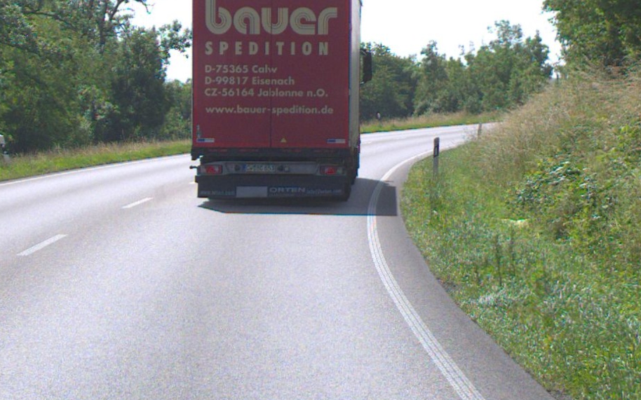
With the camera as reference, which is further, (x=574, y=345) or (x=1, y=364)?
(x=574, y=345)

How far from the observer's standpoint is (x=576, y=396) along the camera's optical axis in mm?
13370

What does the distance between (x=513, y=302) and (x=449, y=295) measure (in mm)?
1779

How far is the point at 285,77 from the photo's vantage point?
37511mm

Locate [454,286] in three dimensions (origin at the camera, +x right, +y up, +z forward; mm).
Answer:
(1175, -759, 21218)

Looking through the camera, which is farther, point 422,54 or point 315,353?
point 422,54

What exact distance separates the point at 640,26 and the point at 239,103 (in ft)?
35.3

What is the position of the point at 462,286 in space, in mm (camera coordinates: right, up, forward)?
(1241, -748, 21091)

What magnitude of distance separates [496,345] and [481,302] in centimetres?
341

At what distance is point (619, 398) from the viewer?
492 inches

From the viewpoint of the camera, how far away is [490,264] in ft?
75.8

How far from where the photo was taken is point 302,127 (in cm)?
3755

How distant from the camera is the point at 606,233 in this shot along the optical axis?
2531 centimetres

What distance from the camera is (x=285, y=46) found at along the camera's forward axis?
123 ft

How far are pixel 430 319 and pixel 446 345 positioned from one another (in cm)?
191

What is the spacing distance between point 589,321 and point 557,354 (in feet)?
6.97

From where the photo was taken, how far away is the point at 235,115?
37.6m

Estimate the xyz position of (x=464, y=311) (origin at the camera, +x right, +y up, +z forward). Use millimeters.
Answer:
(1112, -857, 18691)

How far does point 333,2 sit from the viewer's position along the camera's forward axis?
3742 centimetres

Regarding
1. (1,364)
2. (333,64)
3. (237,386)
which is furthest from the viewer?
(333,64)

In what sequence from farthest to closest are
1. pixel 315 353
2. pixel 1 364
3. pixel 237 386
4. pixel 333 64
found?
pixel 333 64
pixel 315 353
pixel 1 364
pixel 237 386

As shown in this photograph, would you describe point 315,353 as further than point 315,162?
No

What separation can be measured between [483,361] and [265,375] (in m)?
1.67
